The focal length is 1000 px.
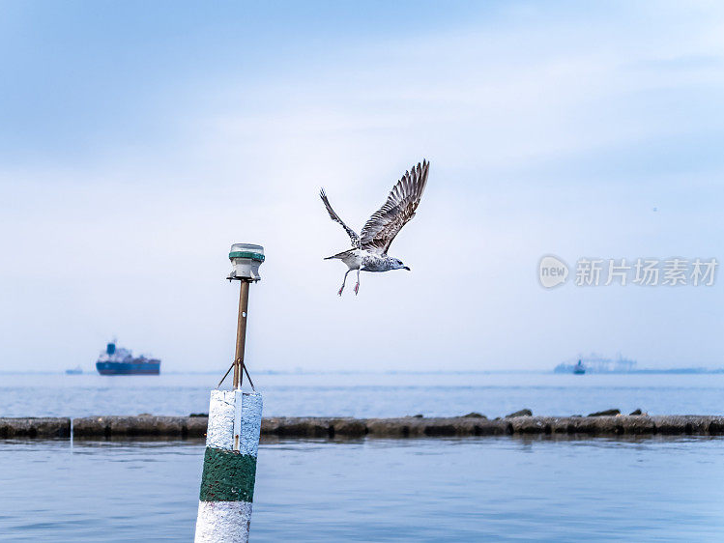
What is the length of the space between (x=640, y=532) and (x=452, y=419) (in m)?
20.9

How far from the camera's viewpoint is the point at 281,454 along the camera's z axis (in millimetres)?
31311

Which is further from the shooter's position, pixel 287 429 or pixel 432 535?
pixel 287 429

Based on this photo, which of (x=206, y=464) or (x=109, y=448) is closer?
(x=206, y=464)

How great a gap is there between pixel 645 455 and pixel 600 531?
1329cm

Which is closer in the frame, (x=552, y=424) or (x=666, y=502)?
(x=666, y=502)

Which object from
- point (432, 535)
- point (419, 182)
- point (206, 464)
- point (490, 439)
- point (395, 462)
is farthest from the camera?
point (490, 439)

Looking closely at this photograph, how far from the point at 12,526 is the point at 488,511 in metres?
9.19

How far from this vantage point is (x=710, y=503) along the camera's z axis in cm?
2120

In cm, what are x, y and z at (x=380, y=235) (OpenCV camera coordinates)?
(22, -44, 1212)

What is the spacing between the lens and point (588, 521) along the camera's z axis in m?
19.1

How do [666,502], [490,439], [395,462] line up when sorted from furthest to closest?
[490,439]
[395,462]
[666,502]

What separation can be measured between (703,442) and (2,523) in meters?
24.6

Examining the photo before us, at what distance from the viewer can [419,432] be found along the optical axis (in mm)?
38145

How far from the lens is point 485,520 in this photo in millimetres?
19269

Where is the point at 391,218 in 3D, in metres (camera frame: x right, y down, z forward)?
(0.38, -0.67, 12.72)

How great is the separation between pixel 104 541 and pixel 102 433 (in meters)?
21.9

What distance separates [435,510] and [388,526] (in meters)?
2.16

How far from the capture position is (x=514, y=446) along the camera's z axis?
33.9 meters

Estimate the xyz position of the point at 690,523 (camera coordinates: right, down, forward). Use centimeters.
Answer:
(627, 480, 1905)

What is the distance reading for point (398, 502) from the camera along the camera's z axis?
21371mm

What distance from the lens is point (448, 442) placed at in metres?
35.7

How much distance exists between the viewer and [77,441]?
3602 centimetres
